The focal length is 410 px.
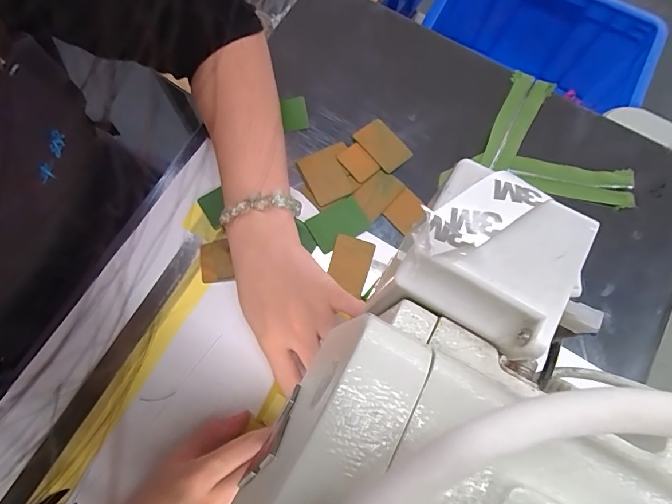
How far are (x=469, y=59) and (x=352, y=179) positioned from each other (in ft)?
0.596

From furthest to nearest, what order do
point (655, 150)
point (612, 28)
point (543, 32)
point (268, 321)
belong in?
point (543, 32) > point (612, 28) > point (655, 150) > point (268, 321)

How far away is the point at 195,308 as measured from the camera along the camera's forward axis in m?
0.356

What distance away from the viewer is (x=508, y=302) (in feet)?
0.367

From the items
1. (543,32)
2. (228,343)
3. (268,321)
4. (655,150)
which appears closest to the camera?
(268,321)

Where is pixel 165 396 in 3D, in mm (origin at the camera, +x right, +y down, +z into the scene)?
(-140, 118, 336)

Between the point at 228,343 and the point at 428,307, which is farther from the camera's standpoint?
the point at 228,343

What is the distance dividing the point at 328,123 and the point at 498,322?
327 mm

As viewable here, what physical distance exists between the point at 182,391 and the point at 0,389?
11.36 inches

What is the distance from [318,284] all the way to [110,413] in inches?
7.92

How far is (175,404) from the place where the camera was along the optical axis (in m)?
0.332

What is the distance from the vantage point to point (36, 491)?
31.1 cm

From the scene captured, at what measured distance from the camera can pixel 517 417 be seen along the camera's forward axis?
3.04 inches

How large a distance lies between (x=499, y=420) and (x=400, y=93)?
39.6 centimetres

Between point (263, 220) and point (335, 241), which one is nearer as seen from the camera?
point (263, 220)

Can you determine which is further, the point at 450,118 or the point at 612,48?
the point at 612,48

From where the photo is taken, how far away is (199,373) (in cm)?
34.2

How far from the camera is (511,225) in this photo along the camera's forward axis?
0.370 feet

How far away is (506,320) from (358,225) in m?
0.266

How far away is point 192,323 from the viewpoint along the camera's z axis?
35.4 cm

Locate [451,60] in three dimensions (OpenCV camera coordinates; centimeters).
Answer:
(11.9, -19.8, 42.5)

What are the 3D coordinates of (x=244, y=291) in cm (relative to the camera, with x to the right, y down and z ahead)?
(-6.9, 3.0, 31.0)

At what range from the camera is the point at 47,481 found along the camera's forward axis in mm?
314
